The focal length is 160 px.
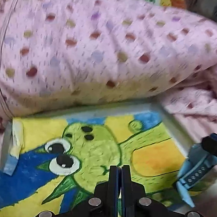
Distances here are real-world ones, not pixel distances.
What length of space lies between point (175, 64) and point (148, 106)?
0.142 metres

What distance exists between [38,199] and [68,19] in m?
0.311

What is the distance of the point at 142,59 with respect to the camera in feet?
0.861

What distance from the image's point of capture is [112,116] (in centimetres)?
35.6

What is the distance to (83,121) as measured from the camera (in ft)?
1.102

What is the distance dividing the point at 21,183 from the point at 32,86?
0.519 ft

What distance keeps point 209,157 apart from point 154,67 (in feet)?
0.574

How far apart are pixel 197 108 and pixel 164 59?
0.201 m

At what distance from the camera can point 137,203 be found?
71 mm

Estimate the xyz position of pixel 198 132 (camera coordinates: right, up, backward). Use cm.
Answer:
(22.3, -5.3, -34.3)

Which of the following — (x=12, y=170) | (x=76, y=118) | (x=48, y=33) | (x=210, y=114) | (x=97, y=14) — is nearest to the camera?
(x=12, y=170)

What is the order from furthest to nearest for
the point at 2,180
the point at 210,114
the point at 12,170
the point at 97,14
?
the point at 210,114 > the point at 97,14 > the point at 12,170 > the point at 2,180

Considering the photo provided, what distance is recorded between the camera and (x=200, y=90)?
0.392m

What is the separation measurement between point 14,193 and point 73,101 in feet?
0.651

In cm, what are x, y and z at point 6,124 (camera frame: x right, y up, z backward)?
(-20.4, -2.4, -26.8)

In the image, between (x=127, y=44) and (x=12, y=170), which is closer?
(x=12, y=170)

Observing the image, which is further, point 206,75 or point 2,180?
point 206,75

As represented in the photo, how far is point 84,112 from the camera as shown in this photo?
339 millimetres

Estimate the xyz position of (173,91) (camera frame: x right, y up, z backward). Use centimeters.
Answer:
(17.4, 5.1, -39.8)

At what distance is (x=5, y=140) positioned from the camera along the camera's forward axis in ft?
0.792

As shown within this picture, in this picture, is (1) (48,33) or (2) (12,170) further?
(1) (48,33)

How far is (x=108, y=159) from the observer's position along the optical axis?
0.881 feet

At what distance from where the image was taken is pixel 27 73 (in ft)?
0.751
